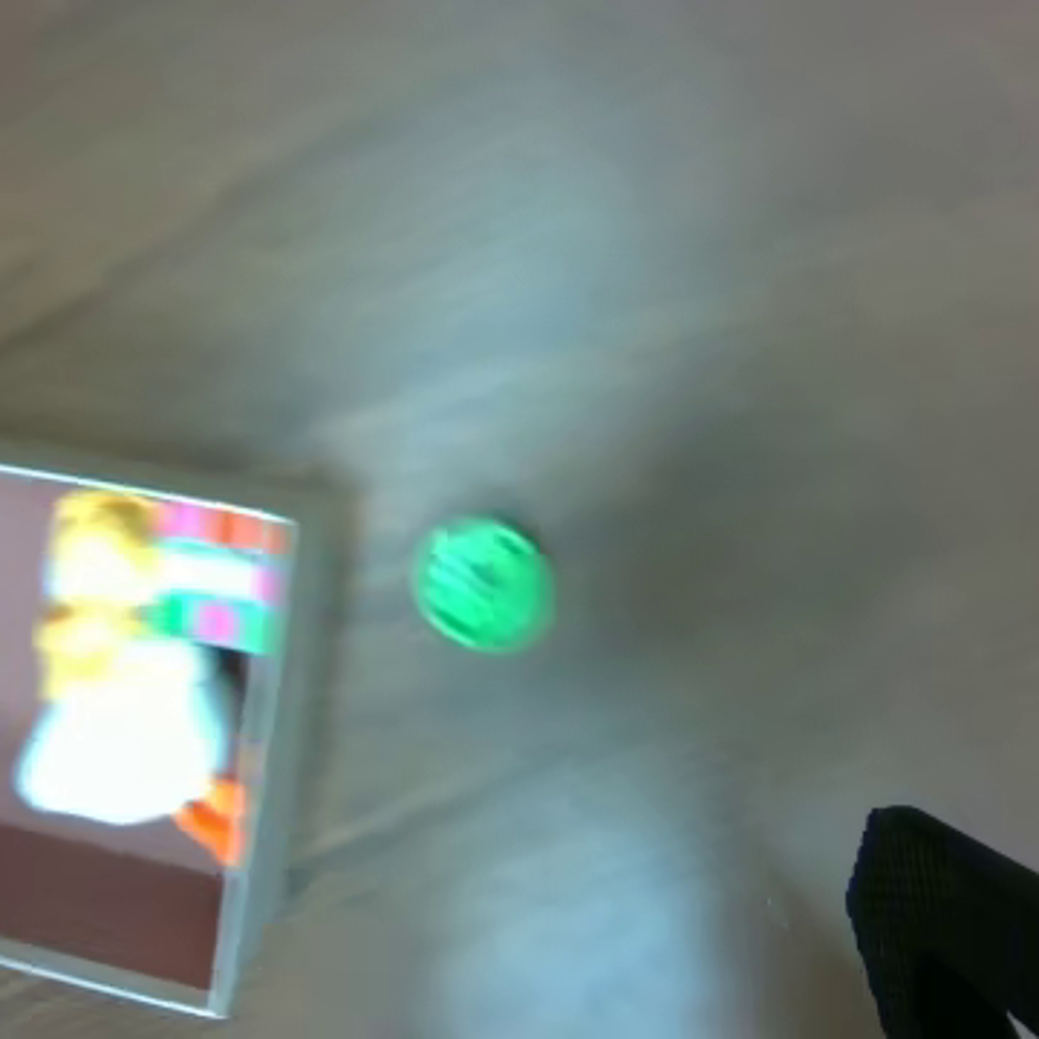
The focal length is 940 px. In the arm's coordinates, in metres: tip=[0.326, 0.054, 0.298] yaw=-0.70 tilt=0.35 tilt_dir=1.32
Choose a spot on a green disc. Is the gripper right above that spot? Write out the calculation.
Green disc: at (480, 575)
Going straight down, the gripper lands at: (510, 520)
Gap right in the image ≈ -0.010 m
Gap up in the image ≈ -0.020 m
Image right, in the arm's axes = (cos(yaw), sin(yaw)) = (cos(-0.70), sin(-0.70)) = (0.765, -0.644)
Image up, in the arm's axes = (-sin(yaw), cos(yaw)) = (0.644, 0.765)
Move = gap right × image right + gap up × image up = -0.010 × (0.765, -0.644) + (-0.020) × (0.644, 0.765) = (-0.021, -0.009) m
Goal = tip + move = (0.326, 0.054) + (-0.021, -0.009) = (0.305, 0.045) m
Distance to move = √((-0.021)² + (-0.009)²) = 0.023 m
Lined up (within 0.02 m)? 0.023 ≥ 0.02, so no
